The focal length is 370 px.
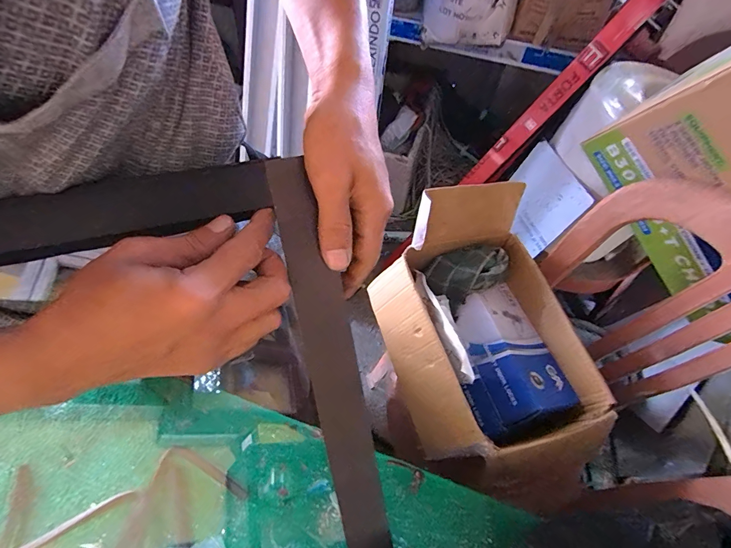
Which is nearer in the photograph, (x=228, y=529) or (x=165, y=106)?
(x=165, y=106)

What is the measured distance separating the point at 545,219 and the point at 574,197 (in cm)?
8.0

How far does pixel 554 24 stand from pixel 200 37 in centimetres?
91.3

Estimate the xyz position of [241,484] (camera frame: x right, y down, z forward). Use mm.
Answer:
(-142, 240, 423)

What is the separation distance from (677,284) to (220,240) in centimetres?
74.7

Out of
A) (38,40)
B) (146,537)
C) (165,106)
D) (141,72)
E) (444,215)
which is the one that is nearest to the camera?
(38,40)

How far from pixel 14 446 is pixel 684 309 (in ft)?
2.964

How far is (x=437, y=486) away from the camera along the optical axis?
0.438 metres

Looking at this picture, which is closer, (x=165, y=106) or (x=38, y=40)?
(x=38, y=40)

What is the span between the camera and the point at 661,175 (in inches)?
20.95

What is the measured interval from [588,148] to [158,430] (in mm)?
778

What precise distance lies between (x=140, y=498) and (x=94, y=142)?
0.395m

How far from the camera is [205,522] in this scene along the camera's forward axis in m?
0.403

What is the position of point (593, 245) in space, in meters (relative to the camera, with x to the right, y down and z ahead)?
(0.367, -0.046, 0.595)

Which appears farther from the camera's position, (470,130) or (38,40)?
(470,130)

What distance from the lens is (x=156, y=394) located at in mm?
475

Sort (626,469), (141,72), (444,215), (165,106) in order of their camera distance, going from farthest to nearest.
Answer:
1. (626,469)
2. (444,215)
3. (165,106)
4. (141,72)

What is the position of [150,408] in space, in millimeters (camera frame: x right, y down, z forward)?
(-269, 169, 464)

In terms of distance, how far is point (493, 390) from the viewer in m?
0.573

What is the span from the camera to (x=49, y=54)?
157 millimetres

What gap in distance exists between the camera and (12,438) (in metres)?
0.446

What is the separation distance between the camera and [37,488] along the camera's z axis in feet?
1.376

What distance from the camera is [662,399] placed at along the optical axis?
33.80 inches
